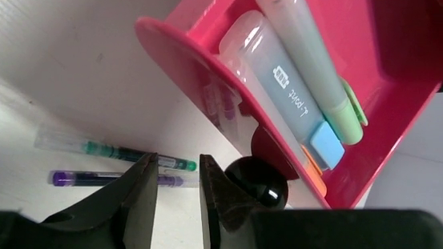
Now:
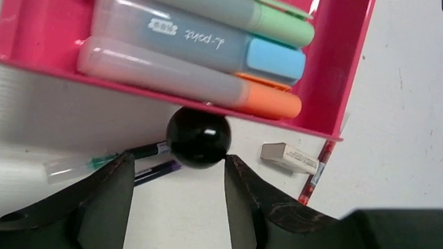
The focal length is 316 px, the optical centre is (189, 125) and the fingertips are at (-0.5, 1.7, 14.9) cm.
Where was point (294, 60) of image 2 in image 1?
[336, 152]
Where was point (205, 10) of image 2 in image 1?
[312, 81]
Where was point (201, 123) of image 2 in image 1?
[266, 180]
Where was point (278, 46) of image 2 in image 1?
[334, 135]
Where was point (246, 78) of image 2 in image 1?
[302, 151]
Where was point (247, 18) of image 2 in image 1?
[334, 104]
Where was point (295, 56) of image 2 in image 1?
[338, 149]
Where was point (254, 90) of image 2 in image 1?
[307, 166]
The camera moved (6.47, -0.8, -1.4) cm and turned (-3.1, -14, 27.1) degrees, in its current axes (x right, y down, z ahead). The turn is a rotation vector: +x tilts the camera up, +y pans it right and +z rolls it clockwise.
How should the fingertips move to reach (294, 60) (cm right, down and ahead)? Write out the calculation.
Match in image 1: (336, 152)
Lens distortion: small
Corrected for the turn = (336, 152) rotated by (3.1, 14, -27.1) degrees = (433, 37)
Disparity in x = 433 - 294 = 139 px
Pixels from centre = 433 - 189 = 244 px
Depth = (focal length · move right - pixels from centre · move ahead) / disparity = (316 · 6.47 - 244 · (-1.4)) / 139 = (2044.52 - (-341.6)) / 139 = 2386.12 / 139 = 17.2 cm
Right of the camera = (x - centre x) · depth / focal length = (294 - 189) · 17.2 / 316 = 5.7 cm
Down from the camera = (y - centre y) · depth / focal length = (60 - 125) · 17.2 / 316 = -3.5 cm
From the fingertips = (right, down, depth) - fingertips = (5.7, -3.5, 17.2) - (-0.5, 1.7, 14.9) = (6.2, -5.2, 2.3) cm
Between the fingers? no
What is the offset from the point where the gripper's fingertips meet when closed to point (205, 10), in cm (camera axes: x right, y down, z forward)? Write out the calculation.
Match in image 1: (312, 81)
Lens distortion: small
Corrected for the turn = (312, 81) rotated by (3.1, 14, -27.1) degrees = (367, -21)
Disparity in x = 367 - 205 = 162 px
Pixels from centre = 367 - 189 = 178 px
Depth = (focal length · move right - pixels from centre · move ahead) / disparity = (316 · 6.47 - 178 · (-1.4)) / 162 = (2044.52 - (-249.2)) / 162 = 2293.72 / 162 = 14.2 cm
Right of the camera = (x - centre x) · depth / focal length = (205 - 189) · 14.2 / 316 = 0.7 cm
Down from the camera = (y - centre y) · depth / focal length = (10 - 125) · 14.2 / 316 = -5.2 cm
From the fingertips = (right, down, depth) - fingertips = (0.7, -5.2, 14.2) - (-0.5, 1.7, 14.9) = (1.2, -6.9, -0.7) cm
Between the fingers? no
